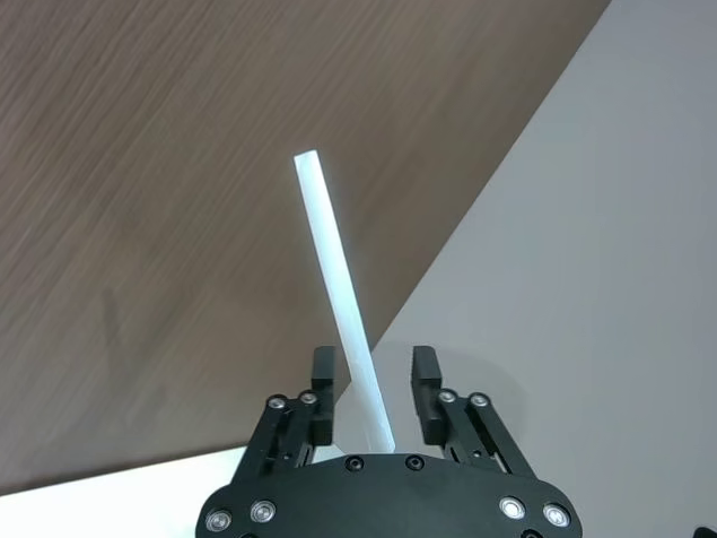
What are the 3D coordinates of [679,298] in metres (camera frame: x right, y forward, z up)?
(0.375, 0.514, -0.035)

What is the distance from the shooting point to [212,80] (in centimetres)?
25.2

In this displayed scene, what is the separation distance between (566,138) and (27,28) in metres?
0.609

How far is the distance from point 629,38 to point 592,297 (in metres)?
0.352

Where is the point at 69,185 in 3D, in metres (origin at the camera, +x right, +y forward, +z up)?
(-0.145, 0.222, 0.042)

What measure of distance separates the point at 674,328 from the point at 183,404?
53.9 cm

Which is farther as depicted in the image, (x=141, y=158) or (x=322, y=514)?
(x=141, y=158)

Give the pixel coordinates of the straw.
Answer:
[338,270]

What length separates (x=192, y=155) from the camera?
0.270 m

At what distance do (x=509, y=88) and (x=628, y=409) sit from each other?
410 mm

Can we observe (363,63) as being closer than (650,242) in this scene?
Yes

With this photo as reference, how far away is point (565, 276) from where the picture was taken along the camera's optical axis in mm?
592

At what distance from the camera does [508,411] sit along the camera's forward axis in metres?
0.592

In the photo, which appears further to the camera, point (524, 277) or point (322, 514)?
point (524, 277)

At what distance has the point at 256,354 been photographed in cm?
45.5

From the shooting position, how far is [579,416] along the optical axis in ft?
1.801

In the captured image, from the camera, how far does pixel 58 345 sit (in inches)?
10.47

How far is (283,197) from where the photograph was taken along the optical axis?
0.352 metres
